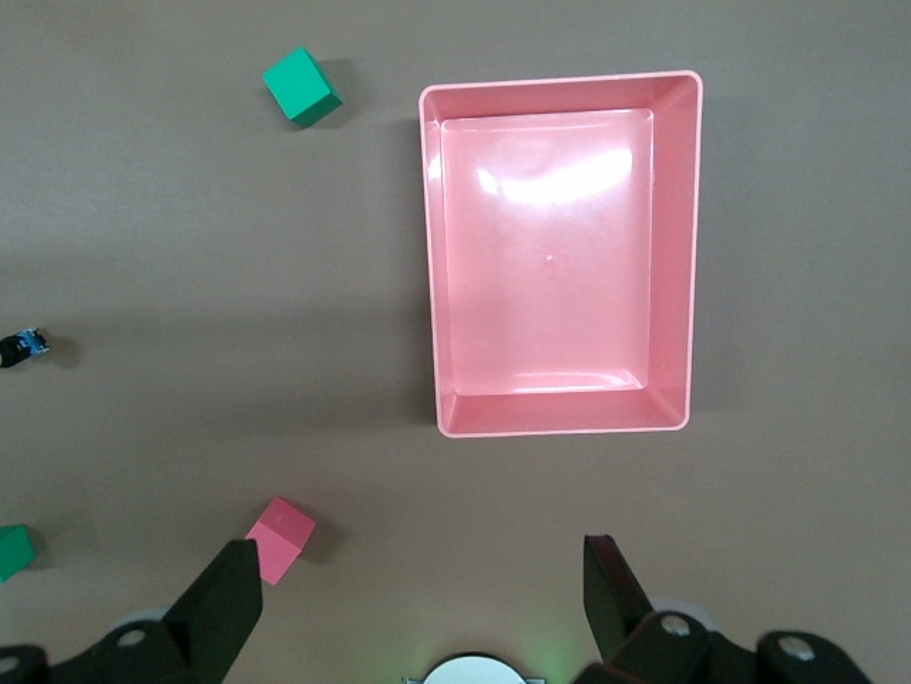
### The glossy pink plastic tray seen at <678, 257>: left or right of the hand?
The answer is right.

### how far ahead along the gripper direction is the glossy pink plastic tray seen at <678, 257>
37.2 cm along the approach axis.

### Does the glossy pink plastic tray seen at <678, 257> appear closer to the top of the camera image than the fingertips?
Yes.

